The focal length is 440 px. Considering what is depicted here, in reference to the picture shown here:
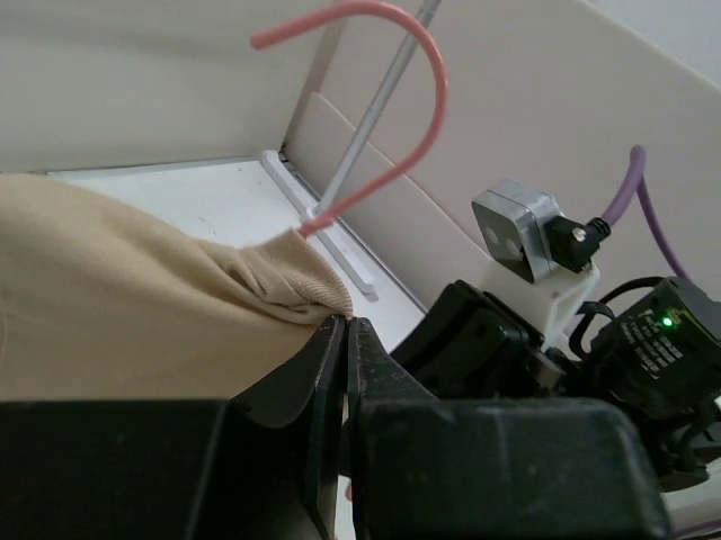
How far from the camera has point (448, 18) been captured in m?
0.715

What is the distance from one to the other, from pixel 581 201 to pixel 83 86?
2.382ft

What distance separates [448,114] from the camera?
2.484ft

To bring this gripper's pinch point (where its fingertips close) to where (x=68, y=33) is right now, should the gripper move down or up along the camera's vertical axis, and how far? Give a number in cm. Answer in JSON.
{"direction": "up", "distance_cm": 30.7}

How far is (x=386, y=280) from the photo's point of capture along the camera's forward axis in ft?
2.749

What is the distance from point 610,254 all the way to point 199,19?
2.302 ft

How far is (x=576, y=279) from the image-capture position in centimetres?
20.4

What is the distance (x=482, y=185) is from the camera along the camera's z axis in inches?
29.84

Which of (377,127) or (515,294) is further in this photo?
(377,127)

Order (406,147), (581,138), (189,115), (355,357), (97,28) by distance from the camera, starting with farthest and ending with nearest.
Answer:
1. (406,147)
2. (189,115)
3. (581,138)
4. (97,28)
5. (355,357)

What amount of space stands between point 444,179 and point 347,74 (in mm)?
286

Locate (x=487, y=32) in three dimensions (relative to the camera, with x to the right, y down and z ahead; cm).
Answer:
(19.4, -38.5, 68.7)

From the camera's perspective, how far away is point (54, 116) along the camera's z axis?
57.7cm

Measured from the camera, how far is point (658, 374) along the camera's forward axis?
21.3 centimetres

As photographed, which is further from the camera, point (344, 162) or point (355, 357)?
point (344, 162)

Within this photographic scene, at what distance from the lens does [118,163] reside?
27.64 inches

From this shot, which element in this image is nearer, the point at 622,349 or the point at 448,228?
the point at 622,349

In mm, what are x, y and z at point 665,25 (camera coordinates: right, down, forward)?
(411, -342, 594)

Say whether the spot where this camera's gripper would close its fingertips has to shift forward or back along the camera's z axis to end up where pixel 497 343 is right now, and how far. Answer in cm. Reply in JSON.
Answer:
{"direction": "forward", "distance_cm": 4.7}

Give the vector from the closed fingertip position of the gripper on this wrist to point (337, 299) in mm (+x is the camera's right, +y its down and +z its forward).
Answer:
(-4, -8, 9)

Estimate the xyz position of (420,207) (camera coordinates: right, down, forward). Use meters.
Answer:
(0.108, -0.130, 0.835)

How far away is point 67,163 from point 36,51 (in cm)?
16.8

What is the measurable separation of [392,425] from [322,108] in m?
0.943

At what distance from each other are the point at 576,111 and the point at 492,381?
59.2 cm

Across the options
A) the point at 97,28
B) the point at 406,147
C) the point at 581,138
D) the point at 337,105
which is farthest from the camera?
the point at 337,105

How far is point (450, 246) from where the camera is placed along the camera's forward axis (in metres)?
0.823

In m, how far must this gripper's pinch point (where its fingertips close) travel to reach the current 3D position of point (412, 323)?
0.655
